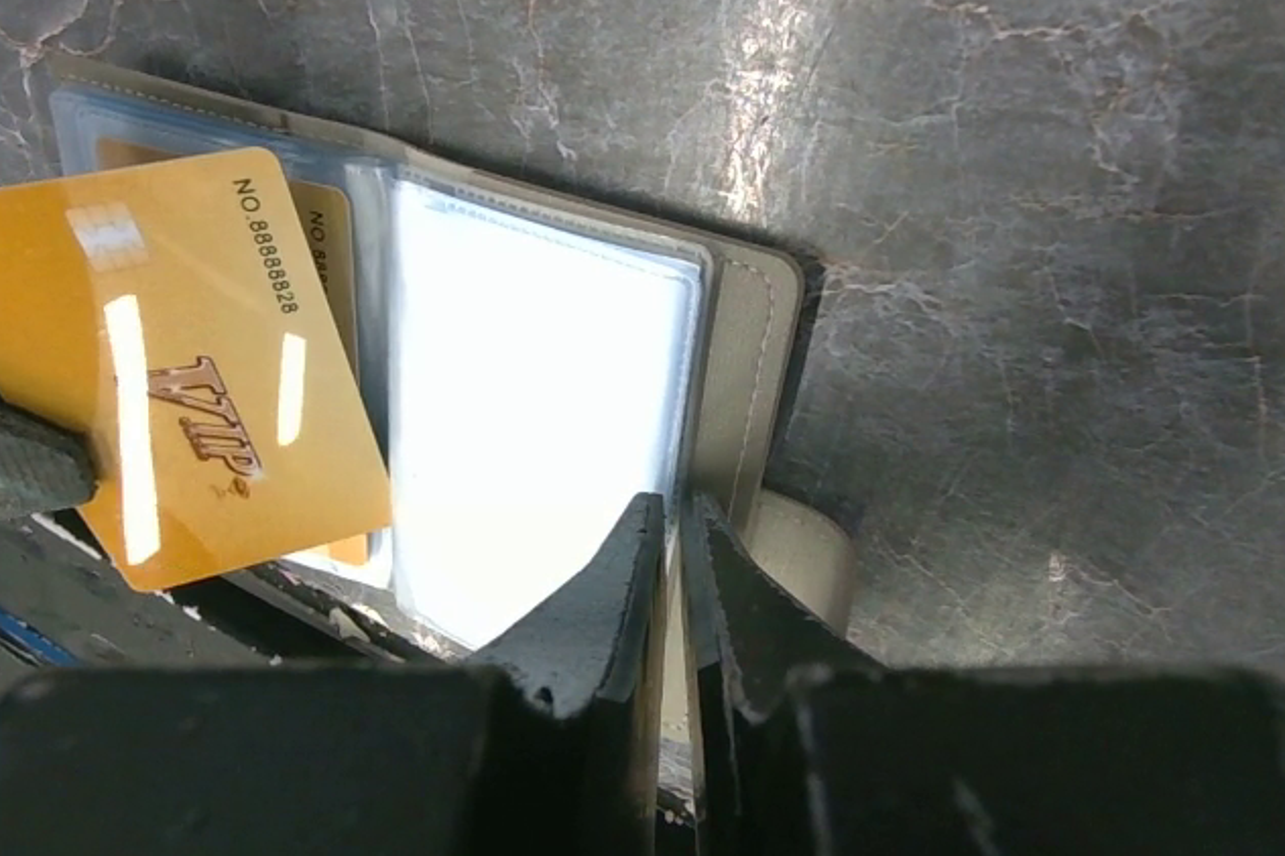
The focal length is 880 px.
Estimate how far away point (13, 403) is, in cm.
14.6
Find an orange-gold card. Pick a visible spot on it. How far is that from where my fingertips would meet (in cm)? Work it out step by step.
Where the fingertips would meet: at (674, 511), depth ≈ 14.9 cm
Orange-gold card: at (118, 279), depth ≈ 14.2 cm
Forward = object depth - fingertip depth = 14.2 - 14.9 = -0.7 cm
Right of the fingertips ≈ -9.0 cm
Down from the fingertips ≈ -3.8 cm
Total distance = sqrt(forward^2 + right^2 + down^2) = sqrt((-0.7)^2 + (-9.0)^2 + (-3.8)^2) = 9.8 cm
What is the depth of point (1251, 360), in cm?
11.1
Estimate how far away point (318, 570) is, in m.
0.208
